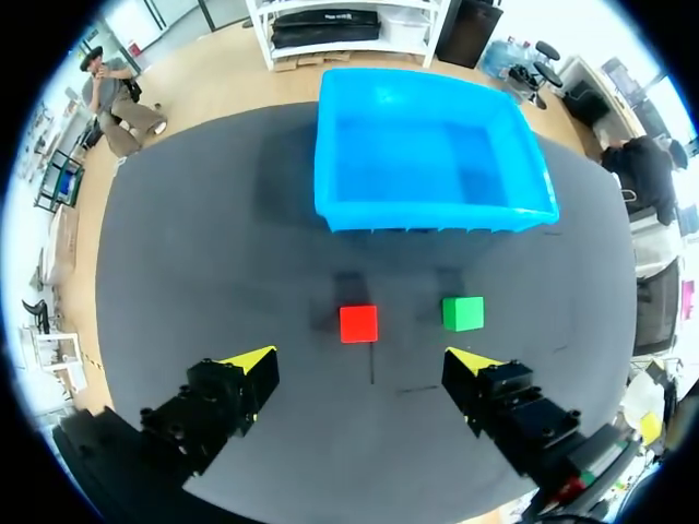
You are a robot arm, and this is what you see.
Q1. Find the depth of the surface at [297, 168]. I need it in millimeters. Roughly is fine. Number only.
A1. 228

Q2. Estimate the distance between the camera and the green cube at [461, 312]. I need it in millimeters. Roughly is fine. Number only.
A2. 185

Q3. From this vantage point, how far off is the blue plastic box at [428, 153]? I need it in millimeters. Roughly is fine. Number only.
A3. 231

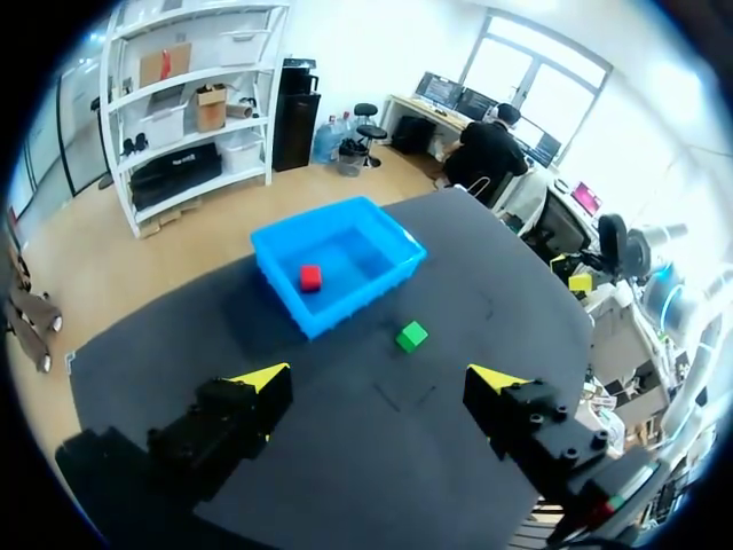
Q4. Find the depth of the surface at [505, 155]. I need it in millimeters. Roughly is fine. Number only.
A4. 1515

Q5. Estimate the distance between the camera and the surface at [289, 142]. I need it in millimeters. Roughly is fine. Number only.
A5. 1606

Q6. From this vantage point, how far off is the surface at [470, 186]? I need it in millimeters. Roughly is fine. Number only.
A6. 1756

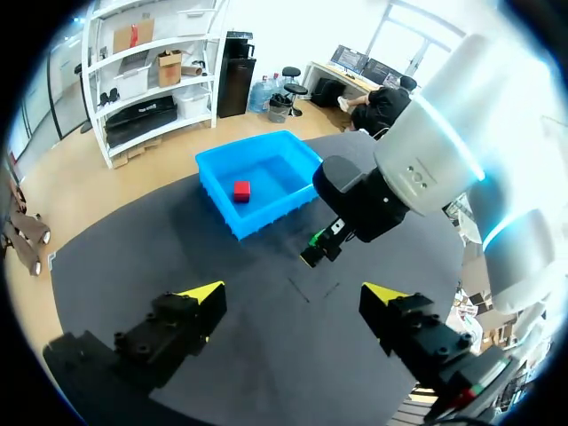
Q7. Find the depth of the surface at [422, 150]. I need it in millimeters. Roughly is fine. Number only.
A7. 114

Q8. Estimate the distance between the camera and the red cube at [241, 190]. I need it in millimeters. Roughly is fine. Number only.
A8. 325

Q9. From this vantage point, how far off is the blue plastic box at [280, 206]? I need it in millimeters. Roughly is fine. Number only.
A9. 296

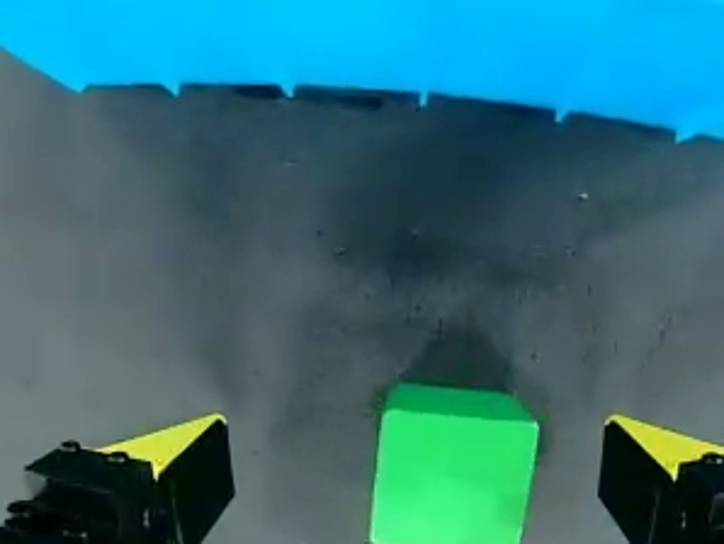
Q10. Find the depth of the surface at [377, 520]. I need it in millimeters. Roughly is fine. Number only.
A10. 92

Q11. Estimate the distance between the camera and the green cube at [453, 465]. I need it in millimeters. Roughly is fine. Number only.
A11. 91

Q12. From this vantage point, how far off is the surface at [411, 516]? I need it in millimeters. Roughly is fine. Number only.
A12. 91

